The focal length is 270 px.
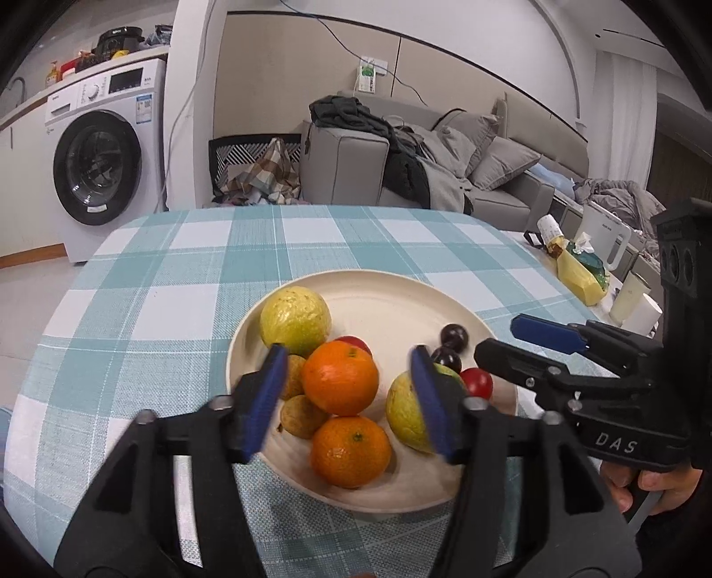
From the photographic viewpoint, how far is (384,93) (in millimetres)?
1369

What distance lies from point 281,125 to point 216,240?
1342mm

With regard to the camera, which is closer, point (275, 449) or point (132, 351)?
point (275, 449)

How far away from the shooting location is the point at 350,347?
0.136 meters

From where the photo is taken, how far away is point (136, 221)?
327mm

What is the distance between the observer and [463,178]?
1164 millimetres

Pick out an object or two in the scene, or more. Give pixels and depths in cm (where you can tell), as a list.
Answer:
- yellow bag [576, 274]: 48.1 cm
- washing machine [104, 155]
- grey sofa [501, 209]: 118.0 cm
- white kettle [605, 235]
- cream plate [400, 298]: 24.5 cm

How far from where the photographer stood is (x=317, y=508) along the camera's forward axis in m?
0.106

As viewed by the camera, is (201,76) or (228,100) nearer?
(201,76)

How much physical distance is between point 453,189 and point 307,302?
1.019 metres

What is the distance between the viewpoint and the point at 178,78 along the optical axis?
64.3 centimetres

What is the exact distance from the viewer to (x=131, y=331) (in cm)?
17.4

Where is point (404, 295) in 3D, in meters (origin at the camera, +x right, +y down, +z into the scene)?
(0.051, 0.015, 0.245)

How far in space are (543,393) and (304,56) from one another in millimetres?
1679

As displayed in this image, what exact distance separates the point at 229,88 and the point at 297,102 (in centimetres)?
40.5

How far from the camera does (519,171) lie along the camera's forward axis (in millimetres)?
1238

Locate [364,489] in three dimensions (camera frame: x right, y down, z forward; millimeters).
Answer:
(8, 111, 112)

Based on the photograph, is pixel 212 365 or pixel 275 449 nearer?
pixel 275 449
